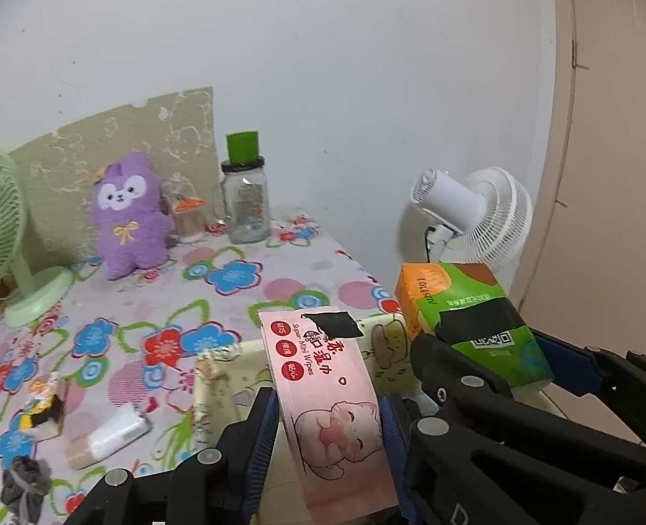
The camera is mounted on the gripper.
Question: please estimate depth for the pink wipes pack seen at (x=324, y=394)
Answer: 11.0 centimetres

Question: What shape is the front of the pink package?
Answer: The front of the pink package is roughly rectangular.

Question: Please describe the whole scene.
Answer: Black gripper parts reach in from the bottom of the view, around a pink package and a green and orange package that both carry black tape. Behind them is a table with a colourful flower-patterned cover, holding a plush toy, a glass bottle with a green top and other small items. A plain pale wall stands behind the table, with a white fan toward the right.

Question: How far off is the cream fabric bin seen at (x=215, y=383) from whoever took this picture?
Answer: 17.3 centimetres

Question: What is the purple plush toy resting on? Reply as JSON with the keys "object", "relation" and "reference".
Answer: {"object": "purple plush toy", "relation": "on", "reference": "table with a floral cover"}

Question: For the spot at pixel (x=68, y=340) and the spot at pixel (x=480, y=414), which is farther from the camera?
Answer: The spot at pixel (x=68, y=340)

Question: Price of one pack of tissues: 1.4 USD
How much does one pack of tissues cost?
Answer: One pack of tissues costs 1.4 USD.

Question: I want to know how far the spot at pixel (x=167, y=257) is from the camera.
Answer: 49.9 centimetres

